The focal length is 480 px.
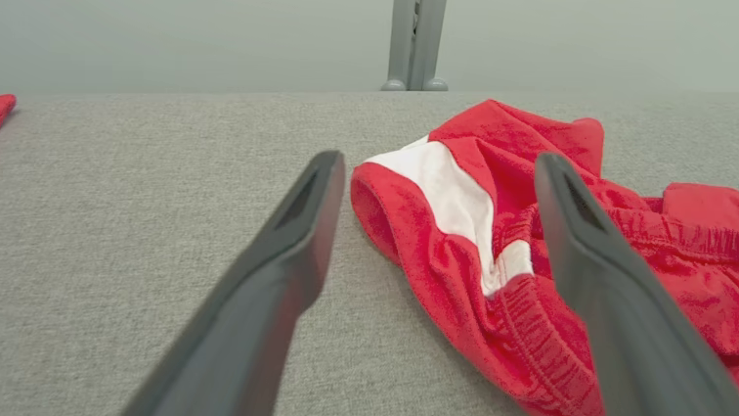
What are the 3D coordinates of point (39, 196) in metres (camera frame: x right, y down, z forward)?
(-0.183, -0.008, 0.286)

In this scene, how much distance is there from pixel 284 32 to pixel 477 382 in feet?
1.830

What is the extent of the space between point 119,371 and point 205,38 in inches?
20.59

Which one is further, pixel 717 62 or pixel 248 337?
pixel 717 62

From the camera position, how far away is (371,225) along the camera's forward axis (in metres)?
0.256

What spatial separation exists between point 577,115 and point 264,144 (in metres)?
0.266

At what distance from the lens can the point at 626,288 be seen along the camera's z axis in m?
0.070

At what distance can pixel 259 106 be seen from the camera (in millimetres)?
387

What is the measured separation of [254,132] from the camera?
0.346 m

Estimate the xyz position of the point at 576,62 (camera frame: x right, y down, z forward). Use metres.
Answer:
(0.350, -0.244, 0.749)

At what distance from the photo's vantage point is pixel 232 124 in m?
0.354

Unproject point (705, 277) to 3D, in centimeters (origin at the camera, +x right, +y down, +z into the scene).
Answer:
(14.8, 3.2, 19.9)

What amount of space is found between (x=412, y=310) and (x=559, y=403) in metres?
0.078

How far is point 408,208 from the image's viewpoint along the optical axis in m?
0.232

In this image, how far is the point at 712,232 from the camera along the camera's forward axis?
8.40 inches

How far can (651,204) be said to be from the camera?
26.3 centimetres

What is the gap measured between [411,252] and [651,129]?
288mm

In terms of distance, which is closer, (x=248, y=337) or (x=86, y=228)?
(x=248, y=337)

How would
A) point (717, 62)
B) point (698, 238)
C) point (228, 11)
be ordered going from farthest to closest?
point (717, 62)
point (228, 11)
point (698, 238)

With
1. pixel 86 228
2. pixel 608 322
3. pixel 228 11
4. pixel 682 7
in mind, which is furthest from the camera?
pixel 682 7

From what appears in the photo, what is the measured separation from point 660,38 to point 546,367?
79.8 centimetres

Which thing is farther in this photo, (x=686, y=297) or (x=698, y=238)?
(x=698, y=238)

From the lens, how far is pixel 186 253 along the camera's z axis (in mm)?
257
